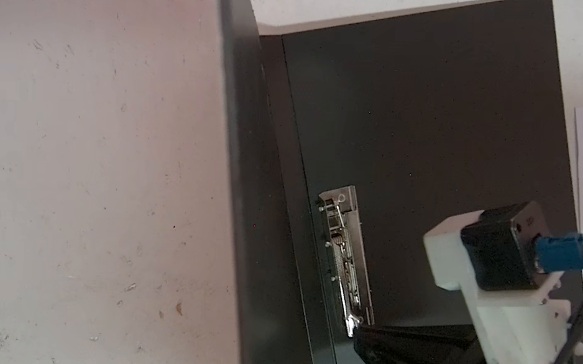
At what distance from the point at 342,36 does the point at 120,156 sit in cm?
17.2

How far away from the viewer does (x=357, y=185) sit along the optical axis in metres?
0.311

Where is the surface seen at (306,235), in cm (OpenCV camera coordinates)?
(0.9, 3.6, 29.7)

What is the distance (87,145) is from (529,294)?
0.247 m

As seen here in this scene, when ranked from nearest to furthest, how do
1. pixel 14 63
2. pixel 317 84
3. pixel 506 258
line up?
pixel 506 258, pixel 14 63, pixel 317 84

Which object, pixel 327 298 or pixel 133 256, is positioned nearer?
pixel 133 256

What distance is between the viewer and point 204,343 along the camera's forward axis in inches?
10.69

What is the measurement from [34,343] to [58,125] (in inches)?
5.03

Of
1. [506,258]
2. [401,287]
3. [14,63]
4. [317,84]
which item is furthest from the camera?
[401,287]

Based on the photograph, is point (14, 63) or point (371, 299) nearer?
point (14, 63)

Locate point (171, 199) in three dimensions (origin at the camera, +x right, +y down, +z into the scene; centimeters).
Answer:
(-8.0, 1.1, 26.4)

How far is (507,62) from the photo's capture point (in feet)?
1.174

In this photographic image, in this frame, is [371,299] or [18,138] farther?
[371,299]

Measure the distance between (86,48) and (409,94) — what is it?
0.227 meters

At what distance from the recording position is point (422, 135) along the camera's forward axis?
1.085 feet

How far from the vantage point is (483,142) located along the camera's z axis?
350 millimetres

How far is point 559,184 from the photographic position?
0.376 meters

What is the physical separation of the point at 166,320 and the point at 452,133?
0.818 ft

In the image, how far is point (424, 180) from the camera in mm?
331

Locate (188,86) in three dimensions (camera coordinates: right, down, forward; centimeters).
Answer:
(-6.8, -5.7, 26.9)

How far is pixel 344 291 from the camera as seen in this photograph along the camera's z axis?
0.306 meters

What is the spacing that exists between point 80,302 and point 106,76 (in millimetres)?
134

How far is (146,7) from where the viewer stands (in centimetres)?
26.0
